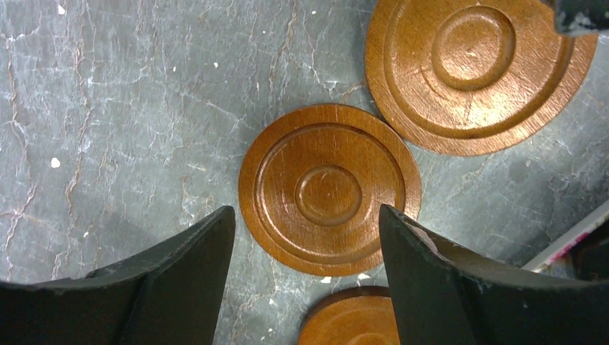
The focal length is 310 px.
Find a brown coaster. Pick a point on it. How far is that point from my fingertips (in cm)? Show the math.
Where the fingertips would meet: at (305, 212), depth ≈ 14.9 cm
Brown coaster: at (328, 167), depth ≈ 18.5 cm
Ahead = object depth − fingertip depth = 18.5 − 14.9 = 3.6 cm
Right of the fingertips ≈ 1.3 cm
Down from the fingertips ≈ -2.2 cm
Distance = √(ahead² + right² + down²) = √(3.6² + 1.3² + (-2.2)²) = 4.4 cm
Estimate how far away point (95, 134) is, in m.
0.202
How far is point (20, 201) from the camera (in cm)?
22.4
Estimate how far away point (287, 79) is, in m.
0.179
